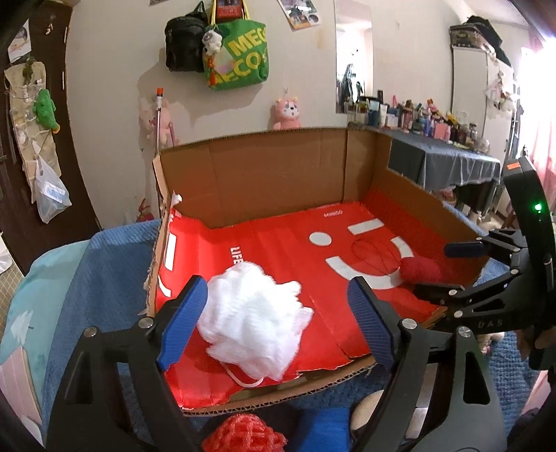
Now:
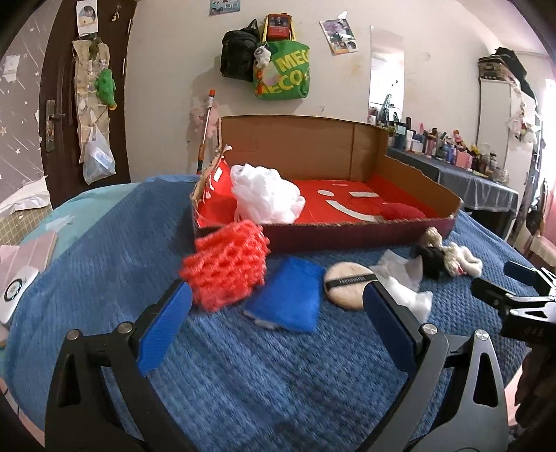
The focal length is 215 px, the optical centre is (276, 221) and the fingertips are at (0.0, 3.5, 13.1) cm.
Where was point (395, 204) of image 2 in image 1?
[419, 263]
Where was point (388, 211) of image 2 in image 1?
[411, 272]
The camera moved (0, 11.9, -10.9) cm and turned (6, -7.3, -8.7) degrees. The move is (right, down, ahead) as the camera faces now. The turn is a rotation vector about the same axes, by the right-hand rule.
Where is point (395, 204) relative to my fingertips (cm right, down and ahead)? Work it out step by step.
Match in image 1: (419, 263)
Lens distortion: too large to triangulate
Depth ≈ 28.7 cm
Right of the camera ≈ 17.9 cm
Down from the camera ≈ -2.5 cm
Offset = (right, down, depth) - fingertips = (17.9, -2.5, 28.7) - (0.0, 3.5, 13.1) = (17.9, -6.0, 15.6) cm
Is that point where the fingertips would close? no
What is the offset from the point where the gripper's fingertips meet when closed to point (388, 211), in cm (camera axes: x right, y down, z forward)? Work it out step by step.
Match in image 1: (411, 272)
Lens distortion: too large to triangulate
Depth ≈ 28.6 cm
Right of the camera ≈ 16.6 cm
Down from the camera ≈ -1.6 cm
Offset = (right, down, depth) - fingertips = (16.6, -1.6, 28.6) - (0.0, 3.5, 13.1) = (16.6, -5.1, 15.5) cm
Is that point where the fingertips would close? no
